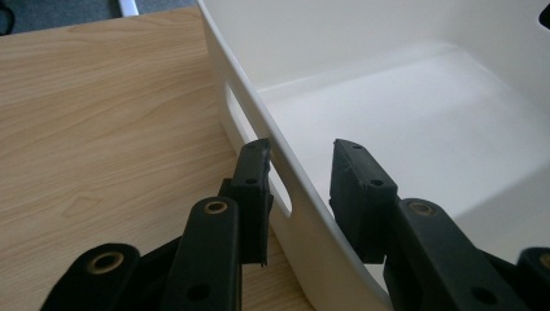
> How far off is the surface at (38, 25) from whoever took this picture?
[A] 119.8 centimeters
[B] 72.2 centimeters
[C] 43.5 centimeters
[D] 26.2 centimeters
A
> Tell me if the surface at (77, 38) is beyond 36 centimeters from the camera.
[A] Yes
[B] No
B
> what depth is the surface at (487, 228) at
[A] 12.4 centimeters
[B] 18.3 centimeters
B
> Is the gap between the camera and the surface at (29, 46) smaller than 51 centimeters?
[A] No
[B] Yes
B
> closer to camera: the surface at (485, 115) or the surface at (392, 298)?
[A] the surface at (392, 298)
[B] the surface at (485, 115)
A
